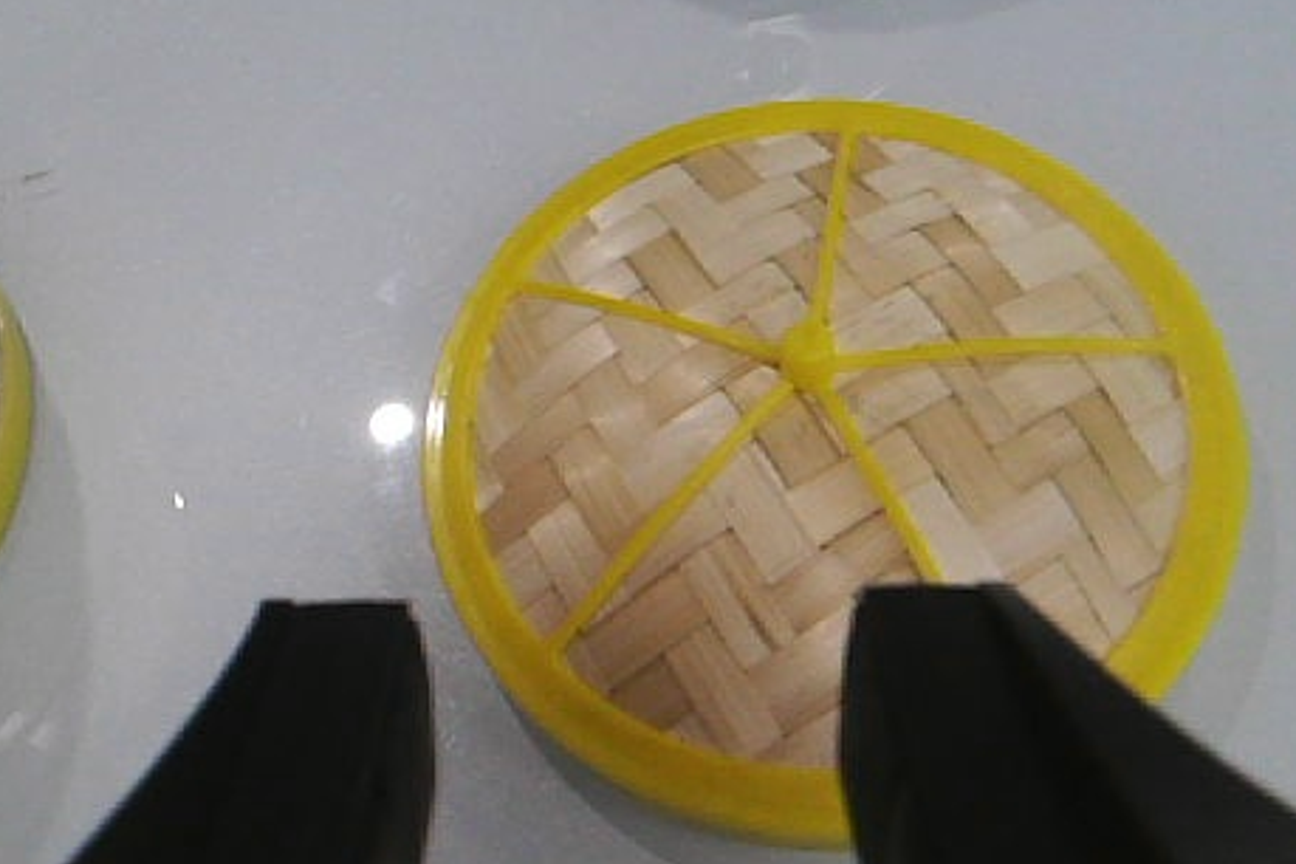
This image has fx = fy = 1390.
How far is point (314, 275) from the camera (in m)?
0.460
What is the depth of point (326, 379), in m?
0.437
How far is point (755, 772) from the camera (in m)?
0.335
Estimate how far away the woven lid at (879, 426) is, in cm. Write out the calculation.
Actual span ≈ 21.8 cm
Edge pixels: (468, 616), (1186, 285)
Span in the image = √((1186 - 468)² + (616 - 285)²) = 791 px
Depth = focal length × actual span / span in the image = 1390 × 21.8 / 791 = 38.3 cm
